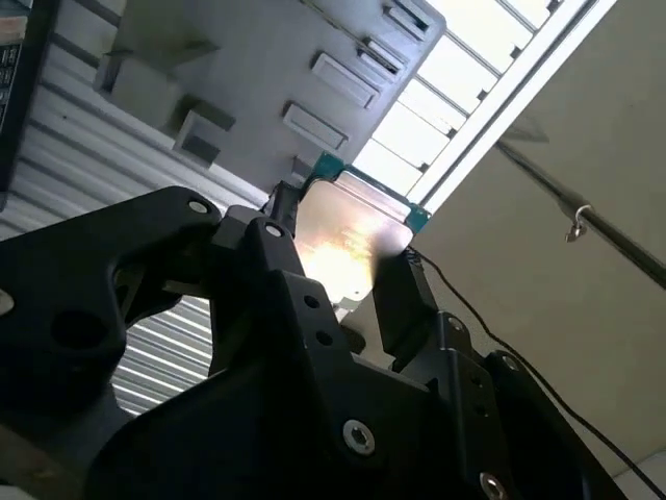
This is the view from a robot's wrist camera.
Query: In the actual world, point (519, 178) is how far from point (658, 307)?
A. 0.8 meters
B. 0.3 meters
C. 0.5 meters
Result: A. 0.8 meters
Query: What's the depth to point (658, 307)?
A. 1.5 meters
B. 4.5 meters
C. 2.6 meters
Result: A. 1.5 meters
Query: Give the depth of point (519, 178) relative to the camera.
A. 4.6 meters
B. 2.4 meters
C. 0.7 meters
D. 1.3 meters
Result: D. 1.3 meters
